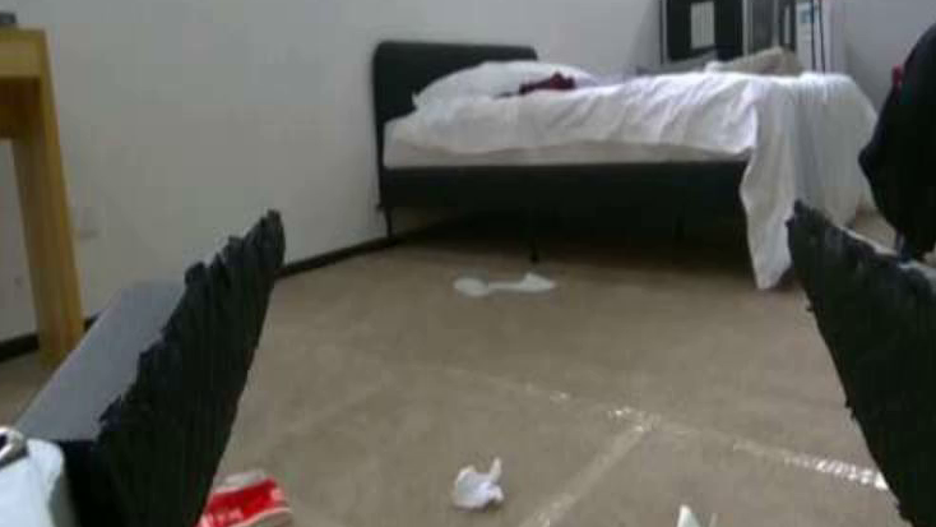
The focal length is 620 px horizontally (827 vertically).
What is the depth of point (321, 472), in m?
1.230
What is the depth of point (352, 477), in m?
1.208
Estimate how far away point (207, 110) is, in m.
2.625
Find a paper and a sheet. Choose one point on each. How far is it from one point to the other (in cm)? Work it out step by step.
Paper: pixel (477, 490), depth: about 108.7 cm
Sheet: pixel (801, 130), depth: about 214.6 cm
Gap across the image: about 125.8 cm
Depth gap = 214.6 - 108.7 = 105.9 cm
Straight-line distance = sqrt(gap across the image^2 + depth gap^2) = sqrt(125.8^2 + 105.9^2) = 164.4 cm
